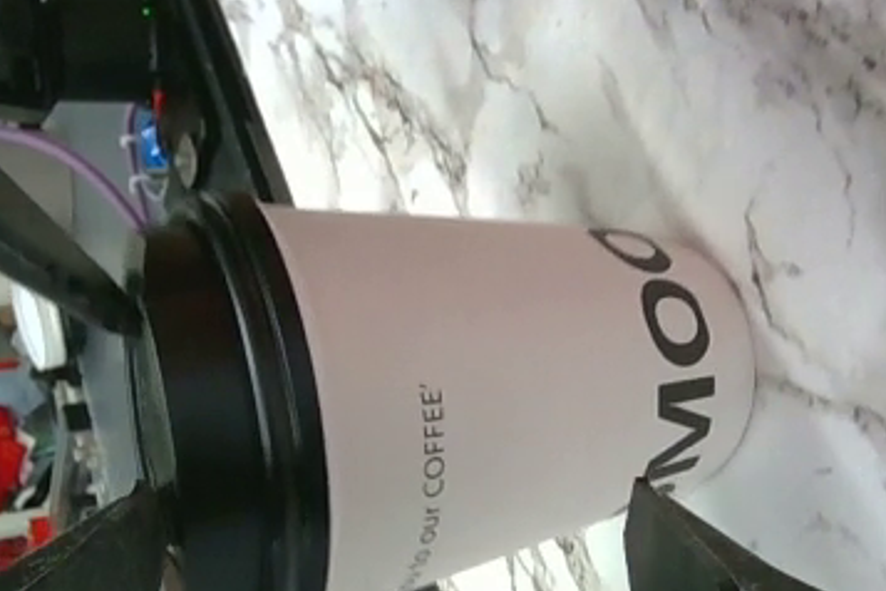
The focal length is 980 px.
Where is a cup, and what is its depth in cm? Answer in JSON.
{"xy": [388, 401], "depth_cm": 16.3}
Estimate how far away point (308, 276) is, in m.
0.16
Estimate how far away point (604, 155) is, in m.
0.25
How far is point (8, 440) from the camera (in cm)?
217.9
